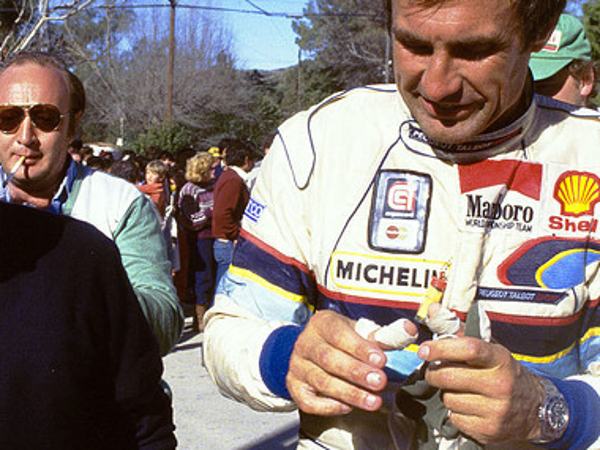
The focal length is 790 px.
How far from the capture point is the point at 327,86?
141 ft

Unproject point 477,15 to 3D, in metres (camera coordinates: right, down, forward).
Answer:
(0.33, -0.39, 1.52)

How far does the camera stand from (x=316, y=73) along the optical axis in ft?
146

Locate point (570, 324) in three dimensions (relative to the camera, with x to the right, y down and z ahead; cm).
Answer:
(53, 20, 165)

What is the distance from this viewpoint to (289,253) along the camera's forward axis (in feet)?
5.61

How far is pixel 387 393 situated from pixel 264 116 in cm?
4209

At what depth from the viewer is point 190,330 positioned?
1002cm

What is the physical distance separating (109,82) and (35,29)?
113ft

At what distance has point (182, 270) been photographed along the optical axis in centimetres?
968

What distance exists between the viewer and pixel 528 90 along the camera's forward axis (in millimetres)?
1701

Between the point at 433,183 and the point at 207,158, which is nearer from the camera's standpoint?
the point at 433,183

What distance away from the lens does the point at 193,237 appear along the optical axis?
31.2ft

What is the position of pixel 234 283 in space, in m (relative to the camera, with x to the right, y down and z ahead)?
(-0.15, 0.13, 1.75)

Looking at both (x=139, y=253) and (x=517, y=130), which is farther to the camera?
(x=139, y=253)

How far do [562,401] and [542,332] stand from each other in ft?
0.65

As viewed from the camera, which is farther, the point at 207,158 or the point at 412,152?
the point at 207,158

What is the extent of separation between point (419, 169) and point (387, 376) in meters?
0.44

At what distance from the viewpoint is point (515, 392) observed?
53.4 inches

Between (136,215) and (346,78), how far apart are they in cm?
4070

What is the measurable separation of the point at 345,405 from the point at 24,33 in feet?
34.6

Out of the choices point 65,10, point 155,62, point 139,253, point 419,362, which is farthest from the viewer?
point 155,62

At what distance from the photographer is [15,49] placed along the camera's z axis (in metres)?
9.89

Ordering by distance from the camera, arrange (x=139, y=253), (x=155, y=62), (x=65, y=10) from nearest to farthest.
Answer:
(x=139, y=253) < (x=65, y=10) < (x=155, y=62)
